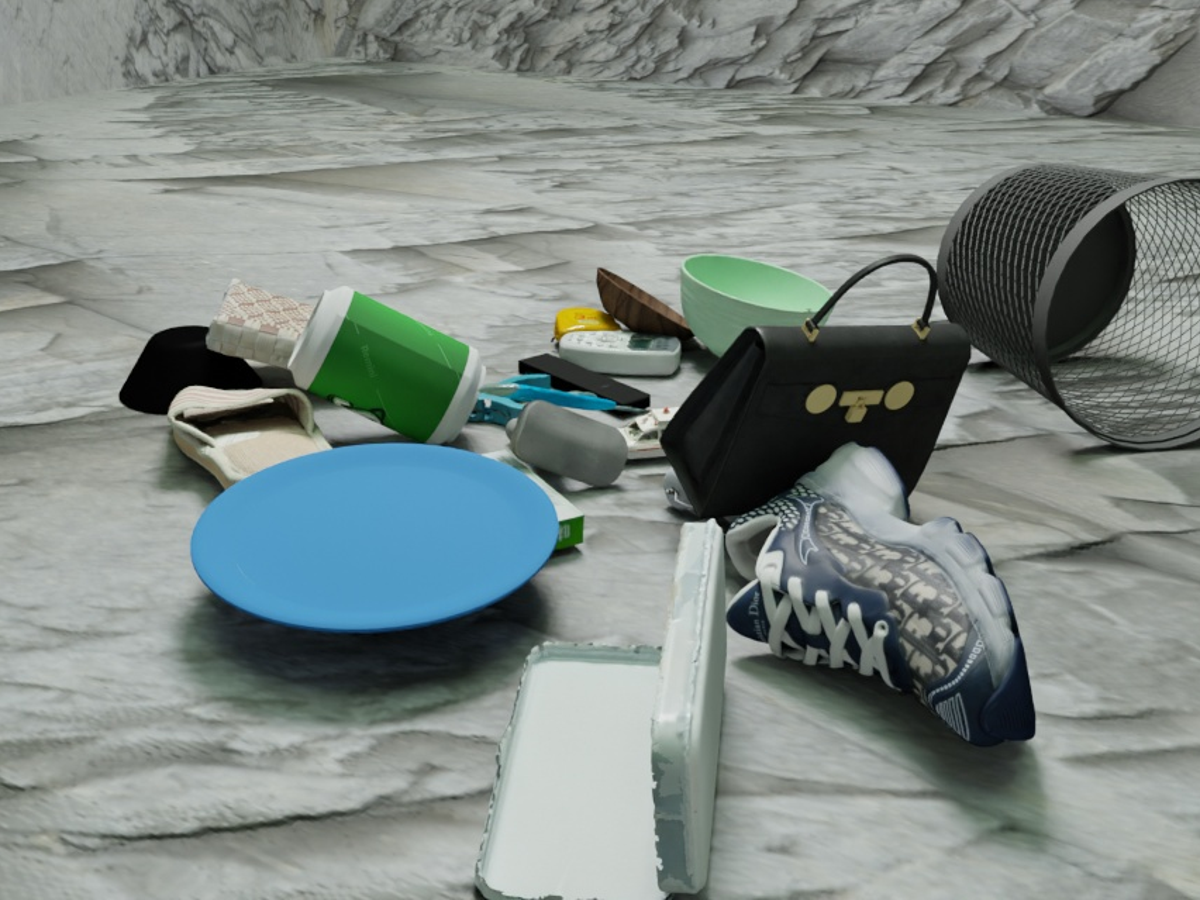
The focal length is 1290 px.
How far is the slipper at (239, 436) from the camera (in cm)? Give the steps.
Opposite edges: (174, 441), (328, 441)
Actual span across the line of sight ≈ 11.8 cm
Span in pixels = 328 - 174 = 154 px
Distance = focal length × actual span / span in pixels = 1290 × 11.8 / 154 = 98.8 cm
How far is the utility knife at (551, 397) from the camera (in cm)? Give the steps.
Opposite edges: (480, 393), (637, 407)
Actual span across the line of sight ≈ 12.4 cm
Span in pixels = √((637 - 480)² + (407 - 393)²) = 158 px
Distance = focal length × actual span / span in pixels = 1290 × 12.4 / 158 = 101.2 cm
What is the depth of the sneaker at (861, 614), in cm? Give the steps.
Opposite edges: (724, 535), (1028, 673)
Actual span across the line of sight ≈ 19.2 cm
Span in pixels = √((1028 - 724)² + (673 - 535)²) = 334 px
Distance = focal length × actual span / span in pixels = 1290 × 19.2 / 334 = 74.2 cm
